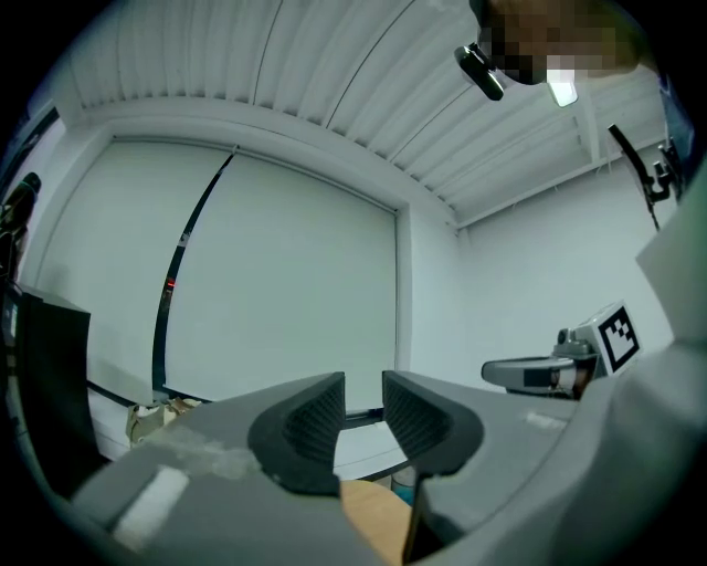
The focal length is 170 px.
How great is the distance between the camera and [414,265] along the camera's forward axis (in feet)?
4.72

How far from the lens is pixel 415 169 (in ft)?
4.94

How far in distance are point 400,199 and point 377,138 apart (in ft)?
2.08

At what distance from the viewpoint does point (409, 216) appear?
157.1 centimetres

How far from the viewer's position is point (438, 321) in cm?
143.0

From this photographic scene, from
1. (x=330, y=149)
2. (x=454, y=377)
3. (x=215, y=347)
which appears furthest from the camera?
(x=454, y=377)

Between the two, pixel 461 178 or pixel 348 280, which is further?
pixel 461 178

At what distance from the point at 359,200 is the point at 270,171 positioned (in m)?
0.86

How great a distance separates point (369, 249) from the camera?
57.13 inches

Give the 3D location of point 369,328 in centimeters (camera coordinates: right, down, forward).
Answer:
(10.9, 34.7, 128.8)

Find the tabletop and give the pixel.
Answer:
[375,522]

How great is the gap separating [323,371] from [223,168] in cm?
177.6

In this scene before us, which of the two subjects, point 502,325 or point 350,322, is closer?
point 350,322

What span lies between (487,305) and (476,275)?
39.4 cm

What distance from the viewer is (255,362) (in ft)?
2.96

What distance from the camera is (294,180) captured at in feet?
4.11

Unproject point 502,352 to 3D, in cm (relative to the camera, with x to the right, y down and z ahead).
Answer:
(152.1, 69.7, 132.7)

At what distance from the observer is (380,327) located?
1.34 meters
